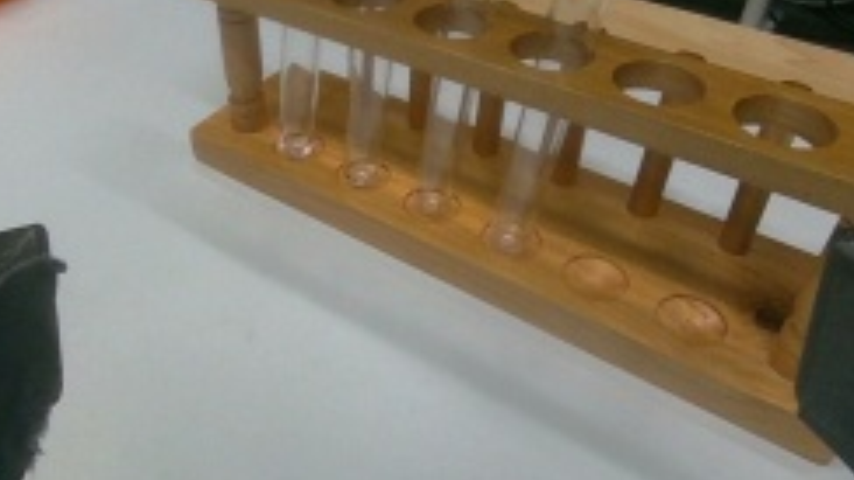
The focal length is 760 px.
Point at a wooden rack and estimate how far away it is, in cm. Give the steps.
Location: (656, 282)
Edges: (518, 313), (600, 38)
Apparent size = √((600 − 518)² + (313 − 38)²) = 287 px
Actual size ≈ 8.8 cm
Depth = focal length × actual size / apparent size = 760 × 8.8 / 287 = 23.3 cm
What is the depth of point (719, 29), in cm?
42.8
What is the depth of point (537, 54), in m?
0.22
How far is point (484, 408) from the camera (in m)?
0.22
